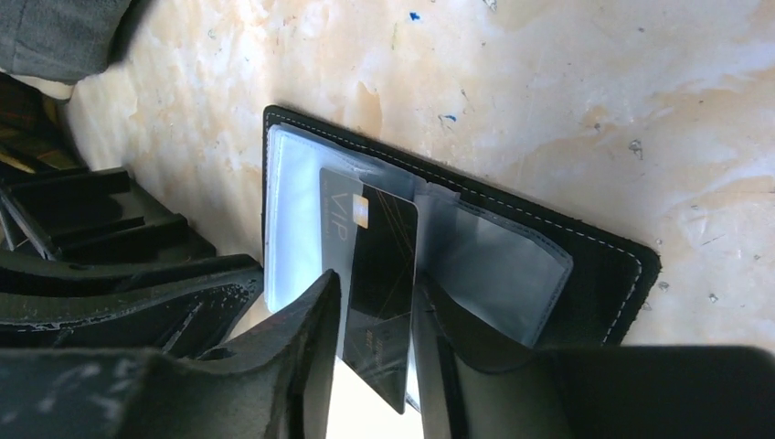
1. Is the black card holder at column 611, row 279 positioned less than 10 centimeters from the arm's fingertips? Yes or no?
Yes
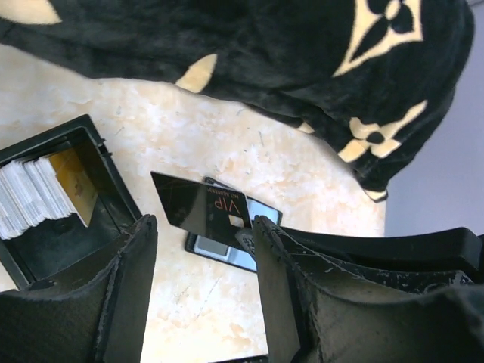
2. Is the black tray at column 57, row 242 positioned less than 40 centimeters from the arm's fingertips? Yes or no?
Yes
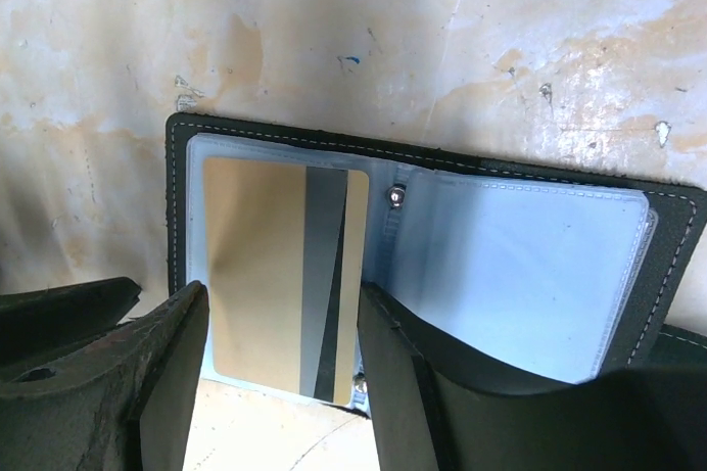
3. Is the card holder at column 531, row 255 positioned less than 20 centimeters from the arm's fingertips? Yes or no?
Yes
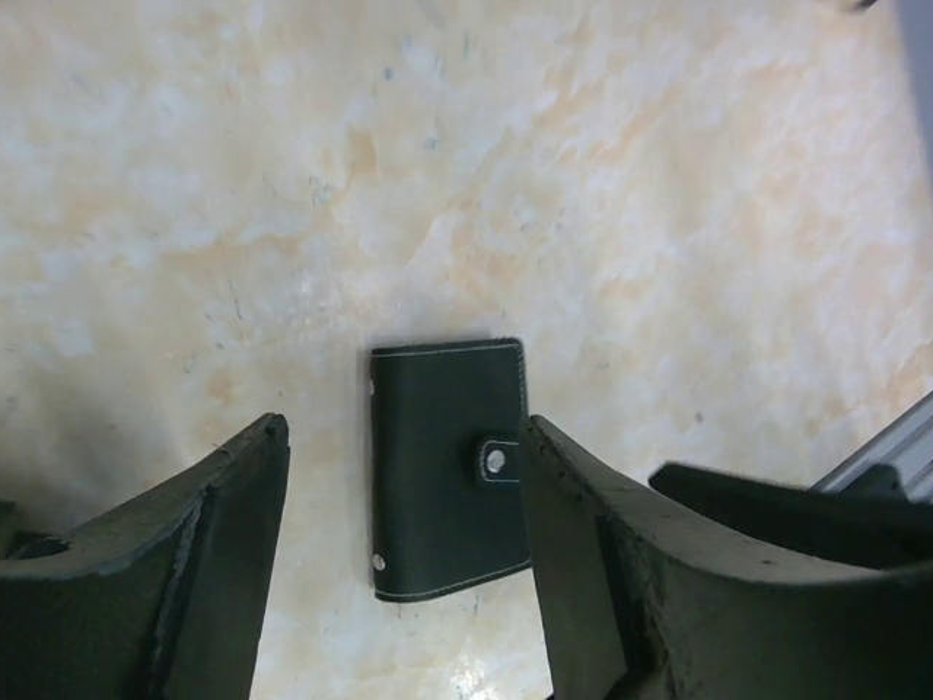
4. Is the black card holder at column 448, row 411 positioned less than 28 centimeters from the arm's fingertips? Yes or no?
Yes
